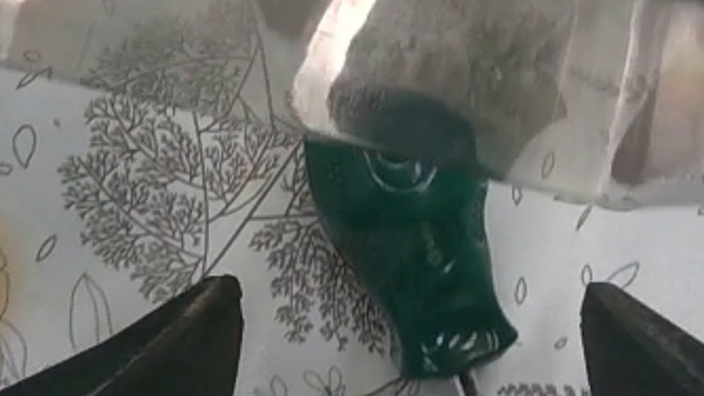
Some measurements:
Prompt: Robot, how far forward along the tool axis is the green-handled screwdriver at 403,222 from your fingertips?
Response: Only counting the approach direction, the green-handled screwdriver at 403,222 is forward of the fingertip plane by 15 mm.

